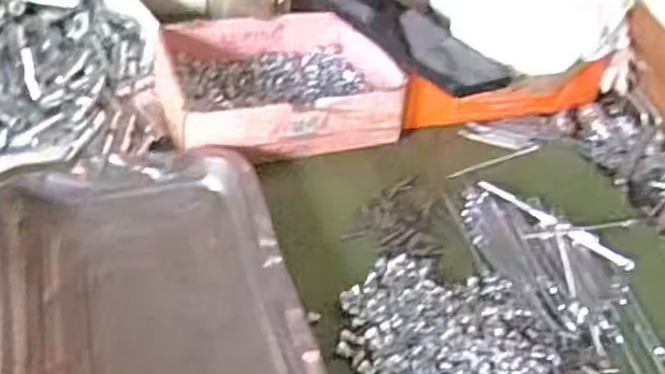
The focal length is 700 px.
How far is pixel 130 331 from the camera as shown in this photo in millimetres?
412

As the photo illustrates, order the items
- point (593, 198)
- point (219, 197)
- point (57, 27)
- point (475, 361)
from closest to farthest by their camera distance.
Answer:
point (475, 361) → point (219, 197) → point (593, 198) → point (57, 27)

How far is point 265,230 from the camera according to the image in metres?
0.447

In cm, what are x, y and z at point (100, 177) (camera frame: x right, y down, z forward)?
(-16.0, -0.6, 47.0)

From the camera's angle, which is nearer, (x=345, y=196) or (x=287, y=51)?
(x=345, y=196)

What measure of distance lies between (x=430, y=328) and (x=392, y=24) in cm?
32.6

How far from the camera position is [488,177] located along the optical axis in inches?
21.72

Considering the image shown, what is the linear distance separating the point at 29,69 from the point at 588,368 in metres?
0.460

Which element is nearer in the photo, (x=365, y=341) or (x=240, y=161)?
(x=365, y=341)

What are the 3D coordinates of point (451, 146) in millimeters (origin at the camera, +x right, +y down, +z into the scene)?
(94, -32, 579)

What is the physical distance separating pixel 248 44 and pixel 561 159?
0.274 meters

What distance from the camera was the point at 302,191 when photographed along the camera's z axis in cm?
51.8

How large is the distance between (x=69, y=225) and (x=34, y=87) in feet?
0.500

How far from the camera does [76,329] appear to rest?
15.98 inches

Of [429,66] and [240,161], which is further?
[429,66]

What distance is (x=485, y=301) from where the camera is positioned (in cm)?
45.5

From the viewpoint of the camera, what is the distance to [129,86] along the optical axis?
0.579 m

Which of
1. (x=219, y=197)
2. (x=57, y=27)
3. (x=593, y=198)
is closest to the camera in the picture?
(x=219, y=197)

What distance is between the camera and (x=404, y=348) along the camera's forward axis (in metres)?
0.419

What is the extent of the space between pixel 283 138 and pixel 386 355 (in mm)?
184

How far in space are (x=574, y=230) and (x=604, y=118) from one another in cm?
14.8

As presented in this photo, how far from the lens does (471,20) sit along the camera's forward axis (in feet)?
2.053

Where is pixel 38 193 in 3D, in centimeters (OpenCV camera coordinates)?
(-19.8, 0.5, 45.5)
